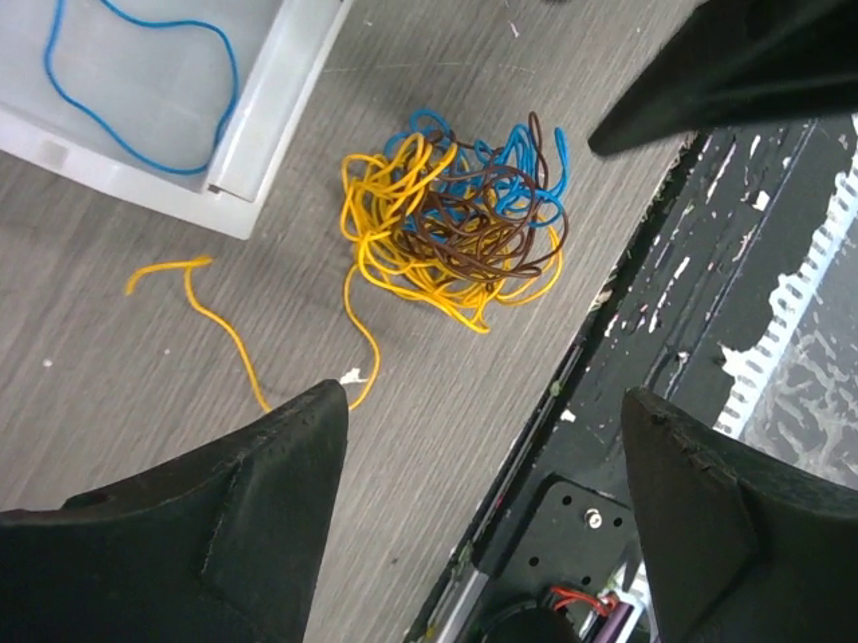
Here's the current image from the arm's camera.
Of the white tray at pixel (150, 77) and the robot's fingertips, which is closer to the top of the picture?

The white tray at pixel (150, 77)

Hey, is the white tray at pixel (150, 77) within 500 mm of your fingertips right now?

Yep

